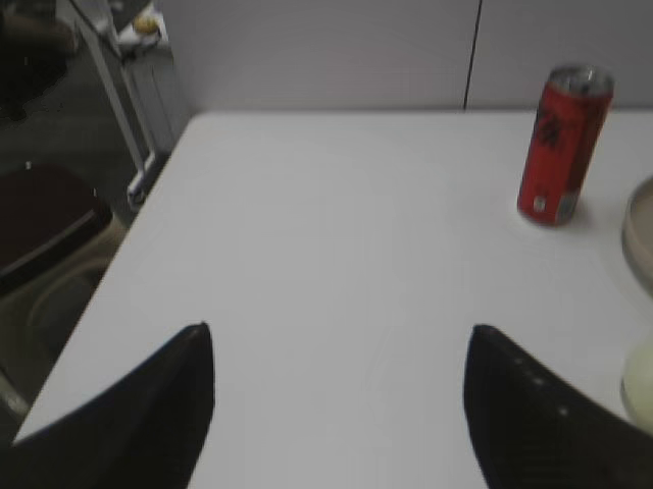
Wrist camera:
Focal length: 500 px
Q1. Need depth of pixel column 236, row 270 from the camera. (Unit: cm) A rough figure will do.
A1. 50 cm

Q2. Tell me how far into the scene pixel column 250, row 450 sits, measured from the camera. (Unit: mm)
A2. 367 mm

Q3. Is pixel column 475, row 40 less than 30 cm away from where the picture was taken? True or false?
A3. false

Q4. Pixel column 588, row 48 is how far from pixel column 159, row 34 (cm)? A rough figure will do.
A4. 87 cm

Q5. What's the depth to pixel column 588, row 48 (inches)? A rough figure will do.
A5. 25 in

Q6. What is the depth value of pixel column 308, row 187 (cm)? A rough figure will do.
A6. 59 cm

